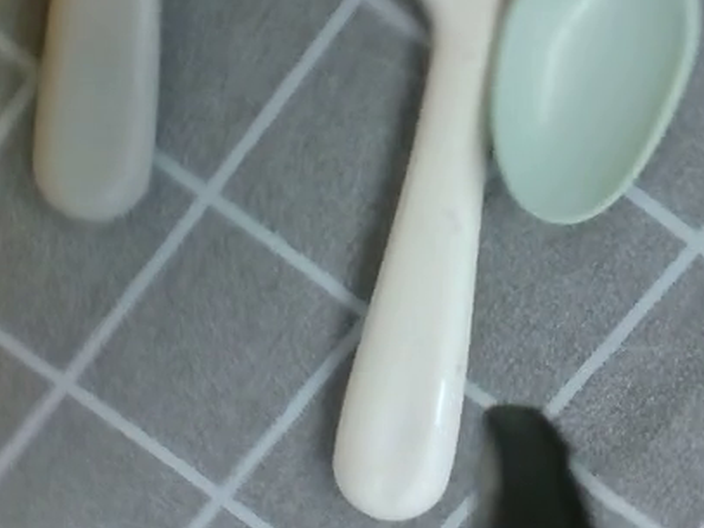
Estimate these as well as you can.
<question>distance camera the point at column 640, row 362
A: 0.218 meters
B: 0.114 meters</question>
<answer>A</answer>
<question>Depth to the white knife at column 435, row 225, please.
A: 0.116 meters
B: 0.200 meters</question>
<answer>B</answer>
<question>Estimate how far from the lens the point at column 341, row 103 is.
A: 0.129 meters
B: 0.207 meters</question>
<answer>B</answer>
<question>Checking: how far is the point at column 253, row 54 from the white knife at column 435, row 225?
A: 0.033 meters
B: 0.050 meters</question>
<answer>B</answer>
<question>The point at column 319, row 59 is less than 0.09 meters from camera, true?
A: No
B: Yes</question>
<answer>A</answer>
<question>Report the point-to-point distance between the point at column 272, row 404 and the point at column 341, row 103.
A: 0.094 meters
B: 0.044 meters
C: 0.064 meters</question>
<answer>C</answer>
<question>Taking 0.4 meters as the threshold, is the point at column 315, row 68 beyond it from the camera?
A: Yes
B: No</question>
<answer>B</answer>
